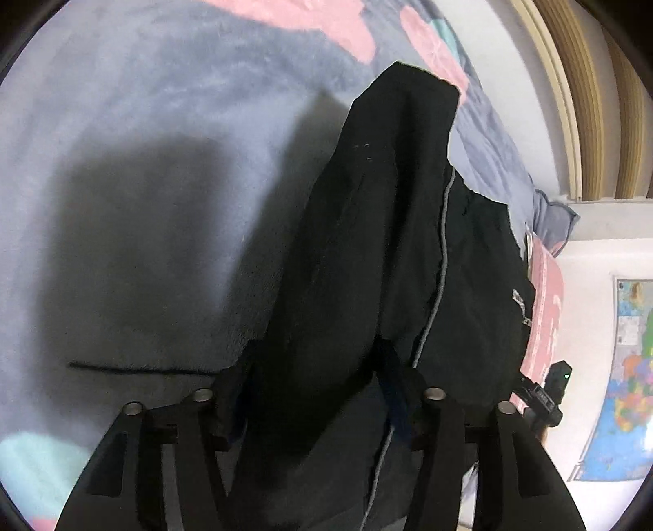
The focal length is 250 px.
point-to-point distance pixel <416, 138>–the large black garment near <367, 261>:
3.6 inches
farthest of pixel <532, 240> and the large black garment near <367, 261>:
pixel <532, 240>
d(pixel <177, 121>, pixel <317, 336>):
5.5 inches
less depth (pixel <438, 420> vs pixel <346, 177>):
pixel <438, 420>
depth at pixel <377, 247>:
4.7 inches
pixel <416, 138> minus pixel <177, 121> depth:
1.1 inches
